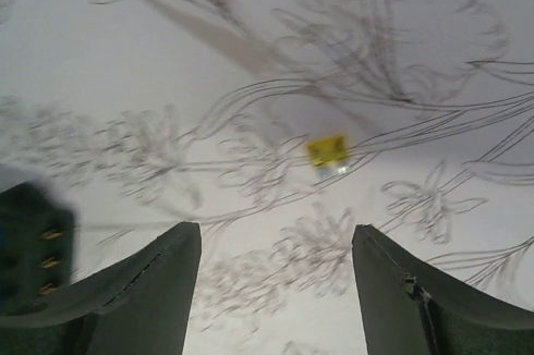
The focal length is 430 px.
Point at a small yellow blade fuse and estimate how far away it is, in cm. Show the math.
Pixel: (328, 152)
Endpoints: (311, 161), (348, 152)
Size in the image = sqrt((348 - 311)**2 + (161 - 152)**2) = 38 px
Actual size ~ 1.7 cm
Distance = focal length * actual size / size in the image = 430 * 1.7 / 38 = 19.2 cm
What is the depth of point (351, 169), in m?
0.198
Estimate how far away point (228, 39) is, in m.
0.190
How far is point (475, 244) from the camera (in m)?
0.200
